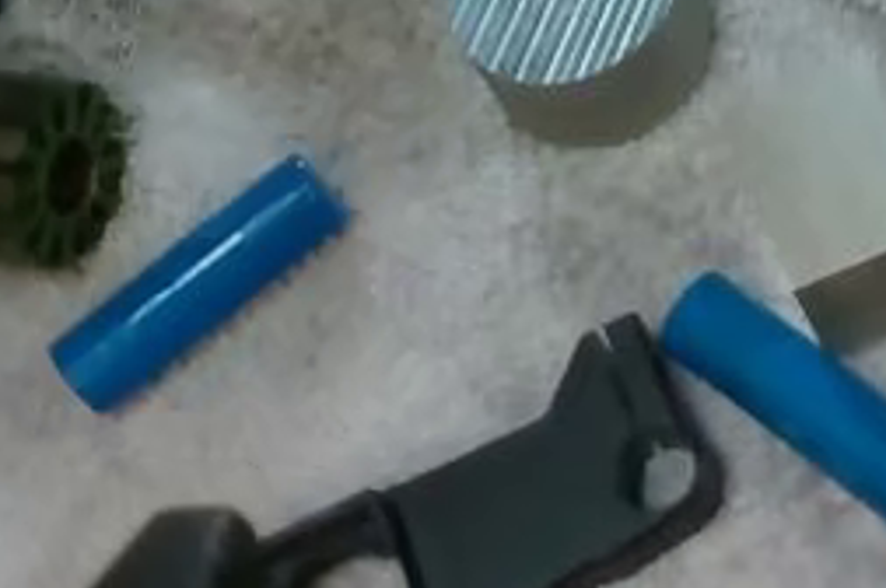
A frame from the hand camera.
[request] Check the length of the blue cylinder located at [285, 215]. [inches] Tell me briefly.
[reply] Probably 2.6 inches.
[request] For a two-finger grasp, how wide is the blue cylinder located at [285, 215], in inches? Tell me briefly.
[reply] About 0.7 inches, judging by the image.
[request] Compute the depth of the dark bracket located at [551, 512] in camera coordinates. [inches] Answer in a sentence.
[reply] Its depth is about 15.2 inches.
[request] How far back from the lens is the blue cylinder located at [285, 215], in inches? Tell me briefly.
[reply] Maybe 17.0 inches.
